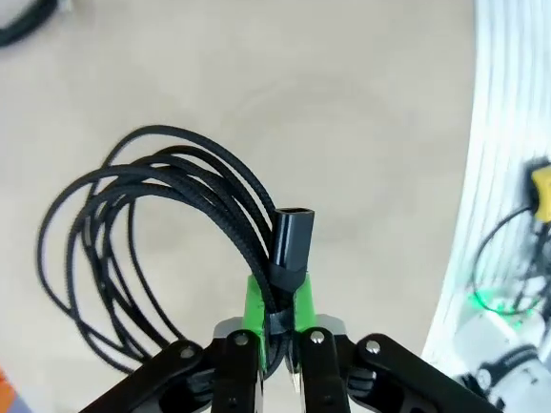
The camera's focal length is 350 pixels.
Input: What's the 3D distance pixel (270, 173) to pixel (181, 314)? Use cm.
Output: 16.8
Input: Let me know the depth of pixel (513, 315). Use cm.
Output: 50.4
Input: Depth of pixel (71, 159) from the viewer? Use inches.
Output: 10.1
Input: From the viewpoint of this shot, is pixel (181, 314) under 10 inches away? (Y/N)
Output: N
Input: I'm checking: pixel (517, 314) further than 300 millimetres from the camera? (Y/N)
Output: Y
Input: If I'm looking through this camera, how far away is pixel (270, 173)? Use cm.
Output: 27.6
